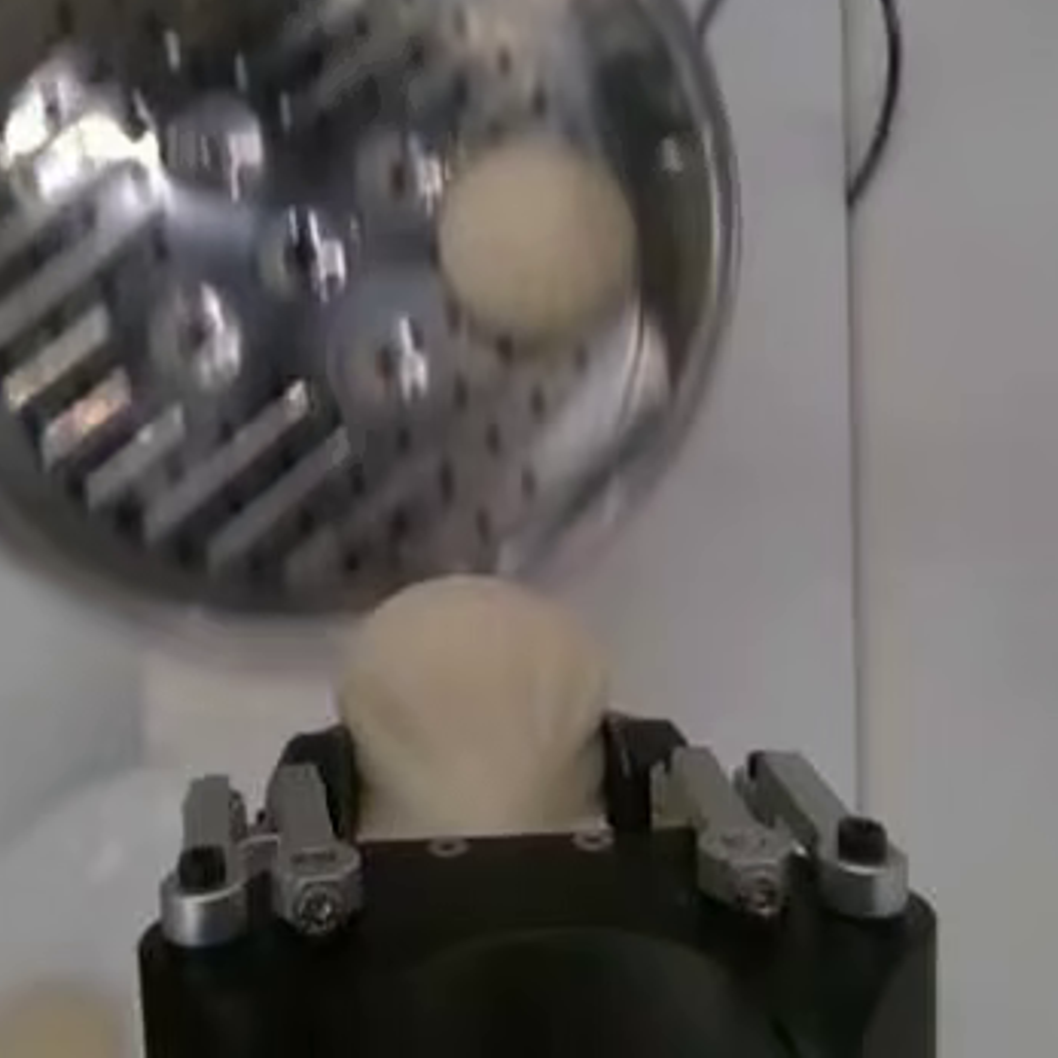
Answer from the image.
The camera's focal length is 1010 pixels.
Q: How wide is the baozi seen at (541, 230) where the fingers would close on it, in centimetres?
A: 7.4
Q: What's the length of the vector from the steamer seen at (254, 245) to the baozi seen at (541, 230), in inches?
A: 4.3
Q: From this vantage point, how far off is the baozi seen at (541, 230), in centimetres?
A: 36.7
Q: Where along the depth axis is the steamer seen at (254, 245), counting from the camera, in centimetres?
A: 38.2
